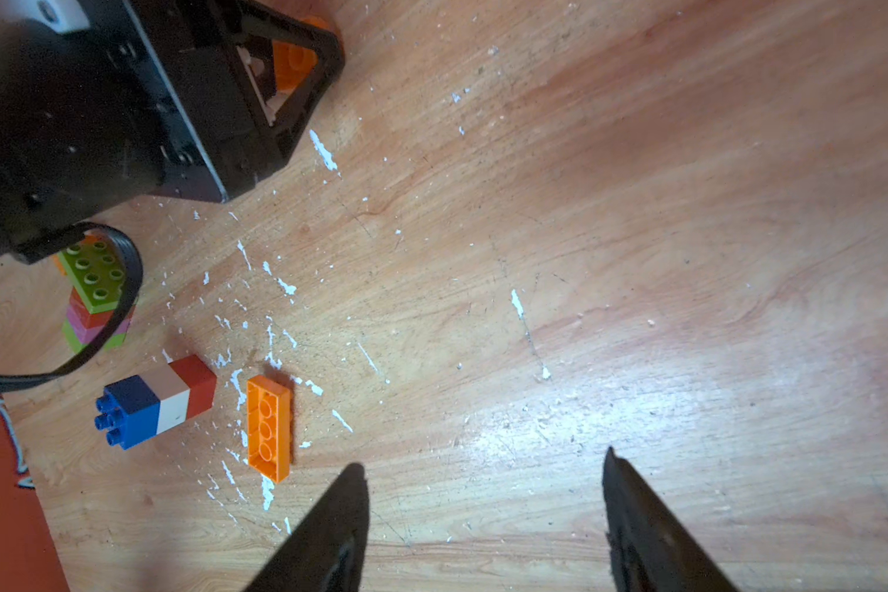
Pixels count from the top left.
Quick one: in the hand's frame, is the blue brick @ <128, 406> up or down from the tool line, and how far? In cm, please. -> down by 11.6
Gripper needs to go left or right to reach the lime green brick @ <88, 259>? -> left
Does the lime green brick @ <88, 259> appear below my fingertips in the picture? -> no
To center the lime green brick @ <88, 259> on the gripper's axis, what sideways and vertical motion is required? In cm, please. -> left by 34.6 and down by 6.6
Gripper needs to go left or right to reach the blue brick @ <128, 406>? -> left
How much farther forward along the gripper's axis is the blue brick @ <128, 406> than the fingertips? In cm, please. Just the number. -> 13.2
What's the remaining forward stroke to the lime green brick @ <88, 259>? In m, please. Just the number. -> 0.238
